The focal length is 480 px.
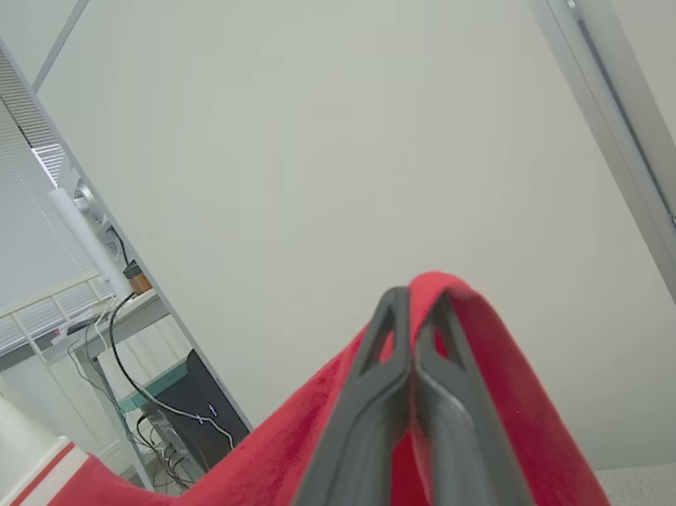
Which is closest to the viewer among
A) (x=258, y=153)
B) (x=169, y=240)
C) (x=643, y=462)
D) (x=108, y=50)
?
(x=643, y=462)

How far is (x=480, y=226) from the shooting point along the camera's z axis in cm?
65.7

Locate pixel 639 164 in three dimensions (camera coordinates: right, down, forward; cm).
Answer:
(34.7, -10.3, 51.6)

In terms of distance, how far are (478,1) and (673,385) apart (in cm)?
54.6

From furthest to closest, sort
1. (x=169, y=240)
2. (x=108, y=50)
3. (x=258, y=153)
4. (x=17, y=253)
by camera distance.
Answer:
(x=17, y=253) → (x=169, y=240) → (x=108, y=50) → (x=258, y=153)

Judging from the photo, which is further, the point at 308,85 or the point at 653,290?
the point at 308,85

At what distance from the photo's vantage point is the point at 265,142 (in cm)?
83.0

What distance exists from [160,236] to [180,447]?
3.919ft

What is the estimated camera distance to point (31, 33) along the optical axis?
101.5 centimetres

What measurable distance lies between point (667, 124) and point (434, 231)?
32.9 centimetres

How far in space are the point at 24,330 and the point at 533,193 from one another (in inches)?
116.09

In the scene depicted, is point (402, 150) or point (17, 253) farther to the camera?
point (17, 253)

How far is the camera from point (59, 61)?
106.8 centimetres

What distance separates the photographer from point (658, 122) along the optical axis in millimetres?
492

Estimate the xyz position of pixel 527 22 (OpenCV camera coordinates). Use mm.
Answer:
(216, -267, 531)

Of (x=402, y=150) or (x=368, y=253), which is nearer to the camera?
(x=402, y=150)

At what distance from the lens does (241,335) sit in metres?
1.06

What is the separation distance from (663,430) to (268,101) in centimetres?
76.2

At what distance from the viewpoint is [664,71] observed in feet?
1.54

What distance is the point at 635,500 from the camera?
356 millimetres

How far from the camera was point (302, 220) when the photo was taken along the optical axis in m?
0.85

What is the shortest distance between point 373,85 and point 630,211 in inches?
14.92

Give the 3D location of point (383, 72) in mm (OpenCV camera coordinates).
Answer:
(61, -248, 659)
